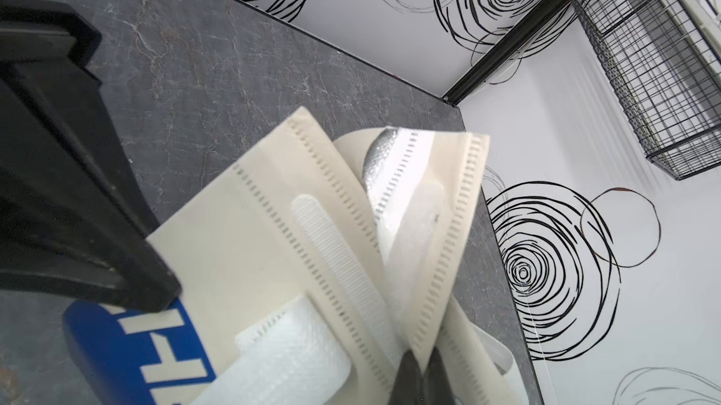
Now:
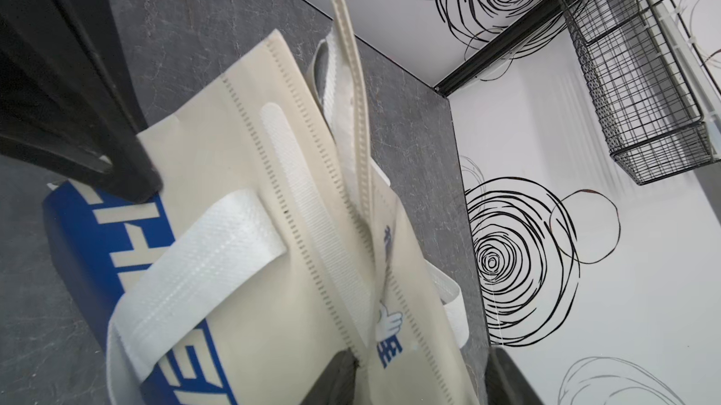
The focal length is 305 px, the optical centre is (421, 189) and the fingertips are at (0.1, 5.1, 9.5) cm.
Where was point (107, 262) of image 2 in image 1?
[138, 377]
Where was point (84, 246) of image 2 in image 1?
[110, 362]
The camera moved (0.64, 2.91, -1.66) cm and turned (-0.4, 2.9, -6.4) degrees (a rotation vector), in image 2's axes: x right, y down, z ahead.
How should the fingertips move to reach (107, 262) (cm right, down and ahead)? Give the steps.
In image 1: (138, 377)
Lens distortion: small
With the camera's turn undone = (138, 377) rotated by (0.4, -2.9, 6.4) degrees = (89, 349)
Shift in y = 349 − 262 = 87 px
Pixels from centre = 349 − 189 = 160 px
Depth = (focal length × move down − pixels from centre × move ahead) / shift = (305 × 2.91 − 160 × (-1.66)) / 87 = (887.55 − (-265.6)) / 87 = 1153.15 / 87 = 13.3 cm
Right of the camera ≈ -13.7 cm
Down from the camera ≈ 3.0 cm
Offset = (right, down, depth) − fingertips = (-13.7, 3.0, 13.3) − (0.1, 5.1, 9.5) = (-13.8, -2.1, 3.8) cm
Would closing now pinch that exact spot? no
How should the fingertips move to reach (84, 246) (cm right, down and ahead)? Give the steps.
In image 1: (110, 362)
Lens distortion: small
With the camera's turn undone = (110, 362) rotated by (0.4, -2.9, 6.4) degrees = (59, 331)
Shift in y = 331 − 246 = 85 px
Pixels from centre = 331 − 189 = 142 px
Depth = (focal length × move down − pixels from centre × move ahead) / shift = (305 × 2.91 − 142 × (-1.66)) / 85 = (887.55 − (-235.72)) / 85 = 1123.27 / 85 = 13.2 cm
Right of the camera ≈ -14.6 cm
Down from the camera ≈ 2.3 cm
Offset = (right, down, depth) − fingertips = (-14.6, 2.3, 13.2) − (0.1, 5.1, 9.5) = (-14.7, -2.8, 3.7) cm
Would closing now pinch that exact spot? no
